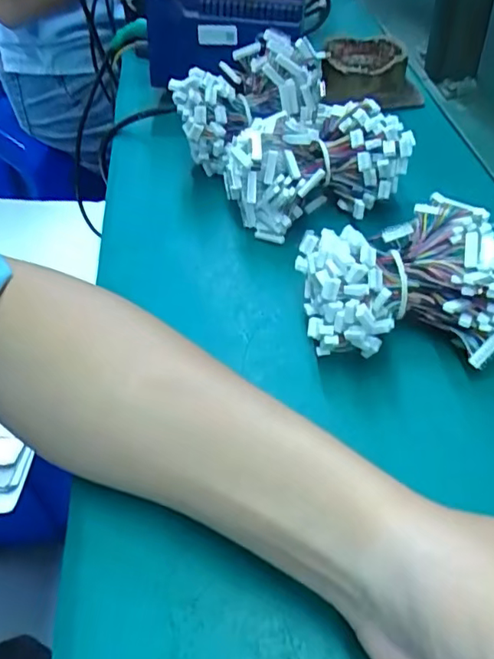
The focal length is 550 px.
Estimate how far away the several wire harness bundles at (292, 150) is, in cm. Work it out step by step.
Edge pixels: (233, 56), (361, 220)
Real span ≈ 15.4 cm
Span in the image = √((361 - 233)² + (220 - 56)²) = 208 px
Distance = focal length · real span / span in the image = 550 · 15.4 / 208 = 40.7 cm
